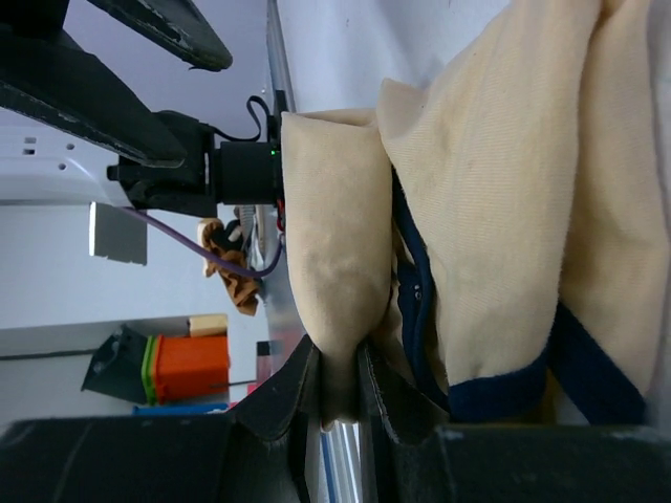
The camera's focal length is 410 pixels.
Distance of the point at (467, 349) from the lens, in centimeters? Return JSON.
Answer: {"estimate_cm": 7.5}
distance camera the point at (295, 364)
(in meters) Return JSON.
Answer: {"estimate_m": 0.105}
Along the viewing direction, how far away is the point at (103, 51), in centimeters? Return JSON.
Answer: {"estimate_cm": 57.8}
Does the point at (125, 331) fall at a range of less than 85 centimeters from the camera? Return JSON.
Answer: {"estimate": false}
